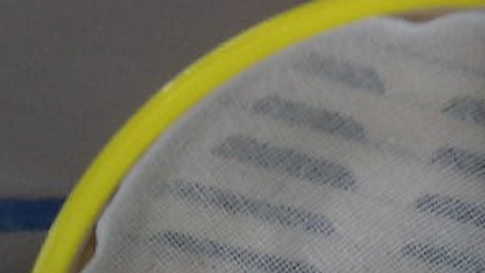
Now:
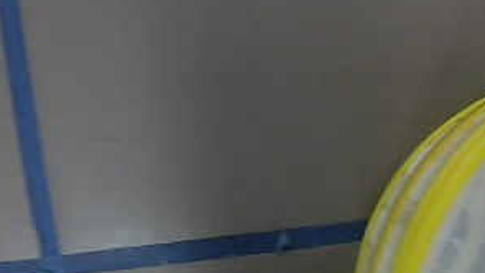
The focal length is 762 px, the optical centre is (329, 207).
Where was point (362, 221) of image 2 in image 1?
hidden
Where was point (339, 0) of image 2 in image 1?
out of view
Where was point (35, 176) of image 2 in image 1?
out of view
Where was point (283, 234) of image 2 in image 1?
out of view
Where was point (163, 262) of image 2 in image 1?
out of view
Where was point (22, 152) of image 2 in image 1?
out of view
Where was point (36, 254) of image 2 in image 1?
out of view
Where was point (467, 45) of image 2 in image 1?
out of view
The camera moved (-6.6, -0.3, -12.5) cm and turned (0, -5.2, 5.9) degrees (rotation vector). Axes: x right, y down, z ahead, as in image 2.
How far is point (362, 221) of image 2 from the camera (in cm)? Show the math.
Same point in image 1: hidden, so can't triangulate
Depth by eye ≈ 36.3 cm
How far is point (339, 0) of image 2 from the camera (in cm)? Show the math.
Same point in image 1: out of view, so can't triangulate
Depth by eye ≈ 35.4 cm
